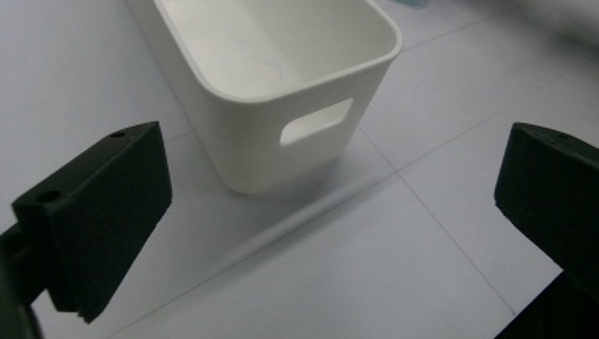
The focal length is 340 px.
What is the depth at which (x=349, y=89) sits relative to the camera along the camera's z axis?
150 mm

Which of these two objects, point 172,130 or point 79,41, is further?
point 79,41

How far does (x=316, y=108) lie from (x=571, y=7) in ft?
1.336

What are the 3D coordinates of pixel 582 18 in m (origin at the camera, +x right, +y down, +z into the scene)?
(0.314, -0.168, 0.364)

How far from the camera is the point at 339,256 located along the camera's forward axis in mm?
197

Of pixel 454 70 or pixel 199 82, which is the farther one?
pixel 454 70

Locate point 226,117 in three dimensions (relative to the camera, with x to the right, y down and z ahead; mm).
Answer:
(-29, -20, 135)

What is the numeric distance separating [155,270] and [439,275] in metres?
0.158

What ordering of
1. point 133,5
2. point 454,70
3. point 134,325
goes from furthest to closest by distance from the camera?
1. point 454,70
2. point 133,5
3. point 134,325

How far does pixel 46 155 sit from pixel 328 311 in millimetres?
188

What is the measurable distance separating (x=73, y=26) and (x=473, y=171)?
0.320 metres

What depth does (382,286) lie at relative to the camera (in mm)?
191

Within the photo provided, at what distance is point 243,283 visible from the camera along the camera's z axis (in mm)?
183

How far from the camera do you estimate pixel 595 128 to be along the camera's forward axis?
0.912ft

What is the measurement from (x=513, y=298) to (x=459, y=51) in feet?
0.712

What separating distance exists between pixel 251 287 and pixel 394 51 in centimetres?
13.7

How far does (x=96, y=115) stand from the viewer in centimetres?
22.6

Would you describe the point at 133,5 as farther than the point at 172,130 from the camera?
Yes

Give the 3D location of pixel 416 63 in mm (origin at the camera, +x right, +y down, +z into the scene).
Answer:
(102, -92, 292)

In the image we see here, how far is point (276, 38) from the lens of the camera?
27.0 centimetres

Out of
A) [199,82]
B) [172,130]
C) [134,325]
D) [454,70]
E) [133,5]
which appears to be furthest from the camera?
[454,70]

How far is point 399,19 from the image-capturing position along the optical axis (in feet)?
1.056

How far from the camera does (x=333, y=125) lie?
0.583ft
